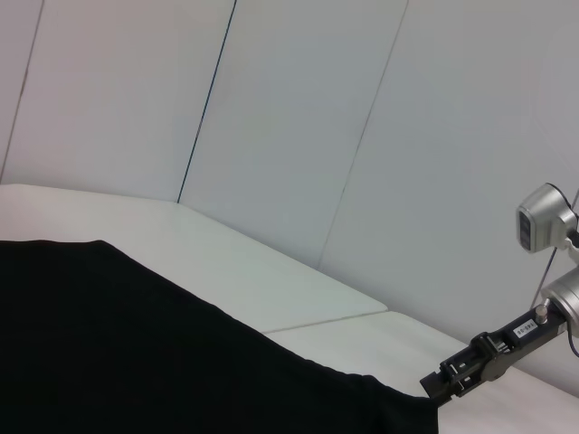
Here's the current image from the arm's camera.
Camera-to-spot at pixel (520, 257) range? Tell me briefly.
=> About 859 mm from the camera.
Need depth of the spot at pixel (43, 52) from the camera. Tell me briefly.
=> About 914 mm from the camera.
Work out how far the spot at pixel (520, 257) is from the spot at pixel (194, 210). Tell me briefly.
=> About 656 mm, straight-line.
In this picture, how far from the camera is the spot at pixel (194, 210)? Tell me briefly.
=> Roughly 1195 mm from the viewpoint.
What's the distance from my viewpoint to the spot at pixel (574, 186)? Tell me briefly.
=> The camera is 824 mm from the spot at pixel (574, 186).
